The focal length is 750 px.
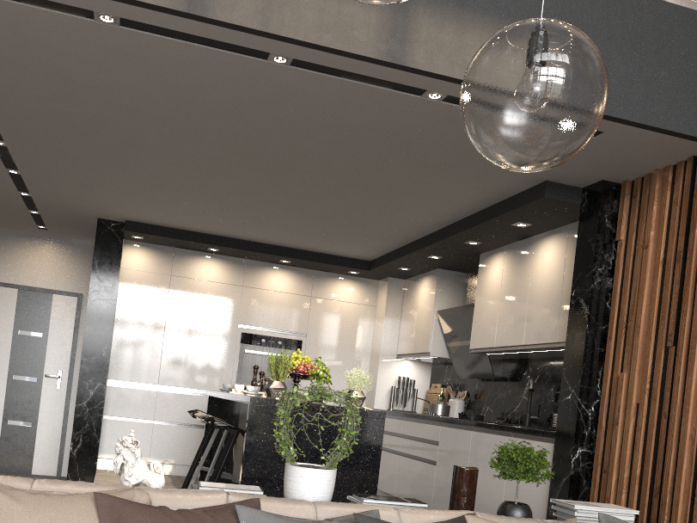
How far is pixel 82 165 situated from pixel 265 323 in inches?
114

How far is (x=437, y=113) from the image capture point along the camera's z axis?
389cm

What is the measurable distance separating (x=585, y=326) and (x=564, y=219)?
95cm

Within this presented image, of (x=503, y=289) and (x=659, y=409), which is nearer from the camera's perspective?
(x=659, y=409)

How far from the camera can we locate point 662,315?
4028 mm

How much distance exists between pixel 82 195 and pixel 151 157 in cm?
156

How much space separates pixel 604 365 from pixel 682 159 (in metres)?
1.18

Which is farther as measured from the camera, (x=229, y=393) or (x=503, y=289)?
(x=503, y=289)

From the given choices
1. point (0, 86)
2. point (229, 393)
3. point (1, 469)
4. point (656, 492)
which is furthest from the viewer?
point (1, 469)

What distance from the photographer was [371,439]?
4773 mm

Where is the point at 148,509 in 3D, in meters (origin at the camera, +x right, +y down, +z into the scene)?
(-0.62, 0.75, 2.20)

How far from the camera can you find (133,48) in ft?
11.6

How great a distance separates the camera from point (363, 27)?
3394 millimetres

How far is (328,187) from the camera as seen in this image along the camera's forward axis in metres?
5.38

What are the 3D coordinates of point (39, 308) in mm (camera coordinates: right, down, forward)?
(-3398, 509, 8217)

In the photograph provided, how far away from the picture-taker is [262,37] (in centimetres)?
331

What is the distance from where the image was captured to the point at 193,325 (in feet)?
25.1

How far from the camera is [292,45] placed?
11.0 feet

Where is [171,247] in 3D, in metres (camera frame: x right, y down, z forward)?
(-1.79, -0.14, 7.70)

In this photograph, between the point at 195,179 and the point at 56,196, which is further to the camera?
the point at 56,196

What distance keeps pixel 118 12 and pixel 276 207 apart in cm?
293

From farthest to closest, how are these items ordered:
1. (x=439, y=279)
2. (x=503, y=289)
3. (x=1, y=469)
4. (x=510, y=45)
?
1. (x=1, y=469)
2. (x=439, y=279)
3. (x=503, y=289)
4. (x=510, y=45)

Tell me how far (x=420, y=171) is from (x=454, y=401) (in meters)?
2.93
